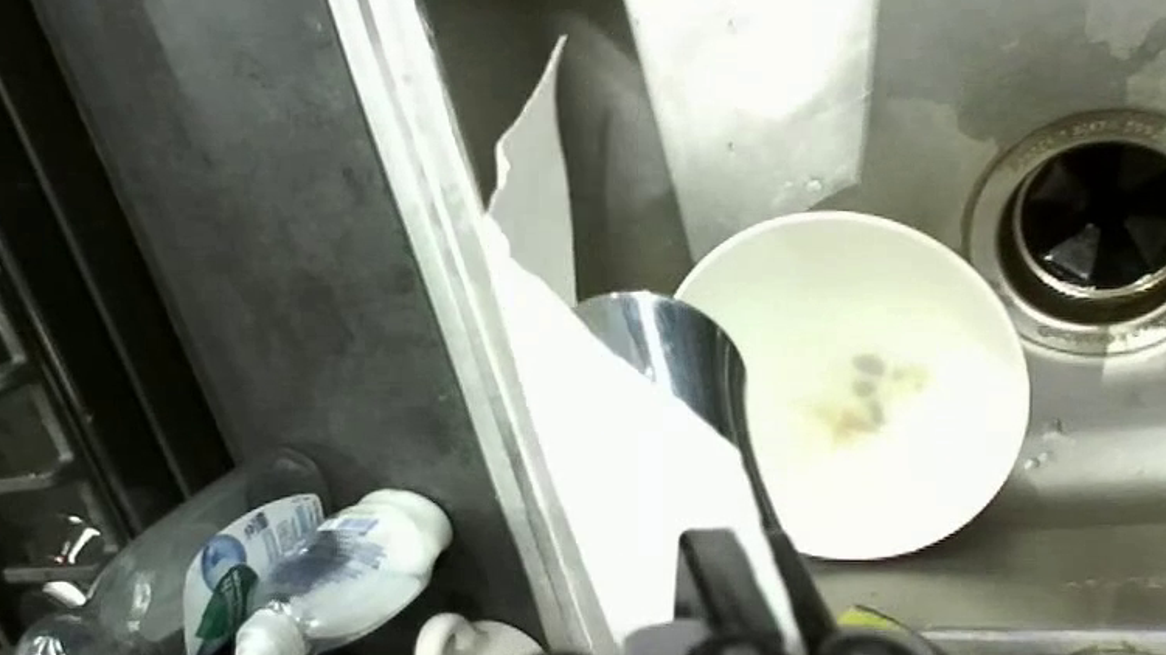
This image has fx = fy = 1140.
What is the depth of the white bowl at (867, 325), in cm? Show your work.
Physical size ≈ 17.0 cm
Opposite edges: (801, 215), (948, 535)
Size in pixels = √((948 − 801)² + (535 − 215)²) = 352 px
Distance = focal length × physical size ÷ size in pixels = 1140 × 17.0 ÷ 352 = 55.1 cm
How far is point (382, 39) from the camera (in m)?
0.498
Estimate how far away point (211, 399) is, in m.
0.658
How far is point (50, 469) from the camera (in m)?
0.615
